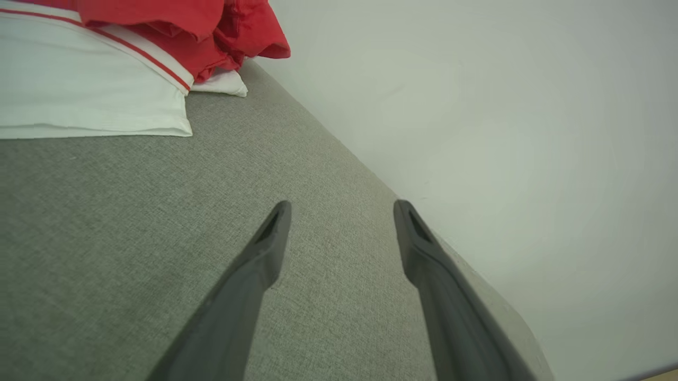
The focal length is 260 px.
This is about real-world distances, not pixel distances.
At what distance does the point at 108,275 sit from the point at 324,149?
0.872 feet

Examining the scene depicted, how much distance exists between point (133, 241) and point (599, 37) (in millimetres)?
761

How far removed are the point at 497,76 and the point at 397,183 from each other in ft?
1.01

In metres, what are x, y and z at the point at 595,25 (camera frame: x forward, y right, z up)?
(0.451, 0.491, 0.299)

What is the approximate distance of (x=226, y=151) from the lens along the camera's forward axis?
220mm

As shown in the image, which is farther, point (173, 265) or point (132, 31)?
point (132, 31)

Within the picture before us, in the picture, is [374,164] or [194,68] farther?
[374,164]

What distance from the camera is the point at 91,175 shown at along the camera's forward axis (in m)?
0.14

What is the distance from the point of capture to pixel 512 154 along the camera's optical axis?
1.884 ft

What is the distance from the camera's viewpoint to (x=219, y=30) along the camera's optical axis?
0.794 ft

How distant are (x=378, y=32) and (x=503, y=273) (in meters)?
0.72

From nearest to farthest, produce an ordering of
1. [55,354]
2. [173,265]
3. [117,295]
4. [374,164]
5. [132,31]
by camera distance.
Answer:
[55,354]
[117,295]
[173,265]
[132,31]
[374,164]

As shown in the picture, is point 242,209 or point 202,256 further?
point 242,209

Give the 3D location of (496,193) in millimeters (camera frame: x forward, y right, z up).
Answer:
(621, 391, -25)

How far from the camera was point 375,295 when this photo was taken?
0.24 metres

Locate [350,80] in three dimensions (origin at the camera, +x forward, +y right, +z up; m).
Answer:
(0.541, 0.031, 0.216)

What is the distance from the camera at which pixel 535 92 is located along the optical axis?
0.51 m

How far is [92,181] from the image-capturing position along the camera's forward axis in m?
0.14

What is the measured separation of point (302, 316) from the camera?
179 mm

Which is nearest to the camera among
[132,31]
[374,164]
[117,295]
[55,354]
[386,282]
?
[55,354]

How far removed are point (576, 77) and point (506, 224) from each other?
1.183 ft

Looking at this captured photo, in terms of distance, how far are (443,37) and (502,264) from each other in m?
0.62

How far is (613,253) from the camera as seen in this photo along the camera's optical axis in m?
0.66
